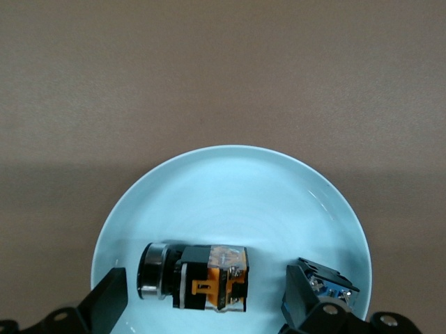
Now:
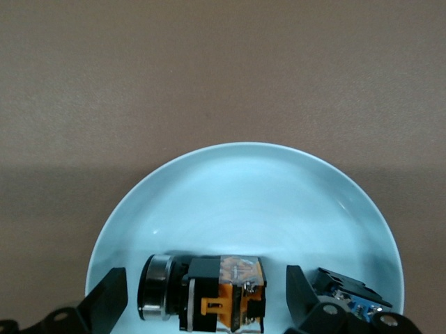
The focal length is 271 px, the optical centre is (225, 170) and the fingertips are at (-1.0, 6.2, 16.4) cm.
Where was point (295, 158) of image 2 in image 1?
[278, 160]
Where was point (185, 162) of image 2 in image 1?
[180, 162]
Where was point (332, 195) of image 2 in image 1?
[312, 194]
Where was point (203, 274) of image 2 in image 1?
[194, 260]
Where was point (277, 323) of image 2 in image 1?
[260, 306]
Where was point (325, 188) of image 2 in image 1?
[306, 188]
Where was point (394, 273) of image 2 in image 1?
[364, 263]
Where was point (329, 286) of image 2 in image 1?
[306, 273]
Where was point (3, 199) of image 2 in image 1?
[17, 191]
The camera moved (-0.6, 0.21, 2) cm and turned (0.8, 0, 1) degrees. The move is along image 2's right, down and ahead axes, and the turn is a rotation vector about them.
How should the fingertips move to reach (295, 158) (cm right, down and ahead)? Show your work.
Same point in image 1: (278, 160)
Lens distortion: small
Without the rotation = (278, 160) rotated by (-0.8, 0, -1) degrees = (278, 163)
Shift in x = 278 - 295 = -17 px
Pixels from centre = 278 - 225 = 53 px
Depth = (focal length * move right - pixels from centre * move ahead) / shift = (271 * (-0.6) - 53 * 2) / (-17) = (-162.6 - 106) / (-17) = -268.6 / (-17) = 15.8 cm
Right of the camera = (x - centre x) * depth / focal length = (295 - 225) * 15.8 / 271 = 4.1 cm
Down from the camera = (y - centre y) * depth / focal length = (158 - 170) * 15.8 / 271 = -0.7 cm
From the fingertips = (right, down, depth) - fingertips = (4.1, -0.7, 15.8) - (-1.0, 6.2, 16.4) = (5.1, -6.9, -0.6) cm
Is that point where the fingertips would close? no
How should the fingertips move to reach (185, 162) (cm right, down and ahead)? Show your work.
Same point in image 1: (180, 162)
Lens distortion: small
Without the rotation = (180, 162) rotated by (-0.8, 0, -1) degrees = (180, 167)
Shift in x = 180 - 185 = -5 px, too small to triangulate
Estimated depth ~ 15.1 cm
Right of the camera = (x - centre x) * depth / focal length = (185 - 225) * 15.1 / 271 = -2.2 cm
Down from the camera = (y - centre y) * depth / focal length = (162 - 170) * 15.1 / 271 = -0.4 cm
From the fingertips = (right, down, depth) - fingertips = (-2.2, -0.4, 15.1) - (-1.0, 6.2, 16.4) = (-1.2, -6.6, -1.3) cm
Is that point where the fingertips would close? no
